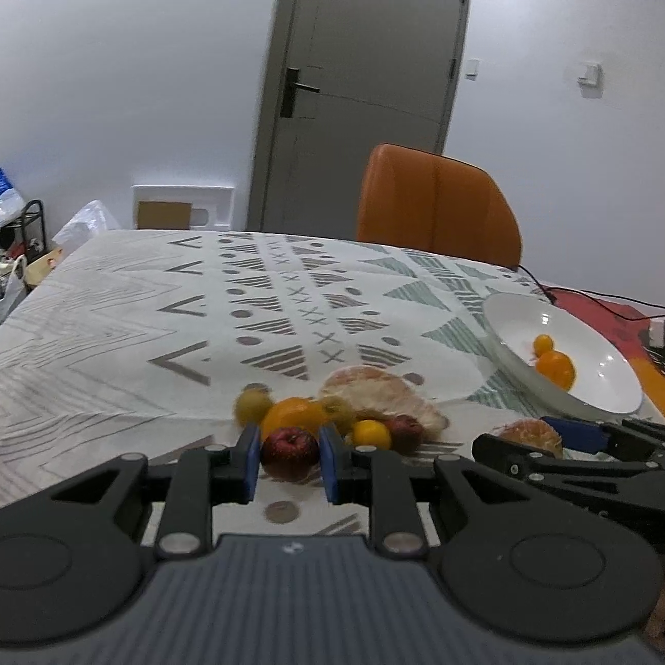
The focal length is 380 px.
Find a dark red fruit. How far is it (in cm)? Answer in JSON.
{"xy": [291, 448], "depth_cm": 13.0}
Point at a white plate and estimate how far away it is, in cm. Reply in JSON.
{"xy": [606, 391], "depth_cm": 30.1}
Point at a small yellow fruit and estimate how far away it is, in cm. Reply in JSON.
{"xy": [368, 433], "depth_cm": 21.4}
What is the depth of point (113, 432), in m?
0.204
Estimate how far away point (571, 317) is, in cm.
37.4
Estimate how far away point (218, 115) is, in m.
1.387
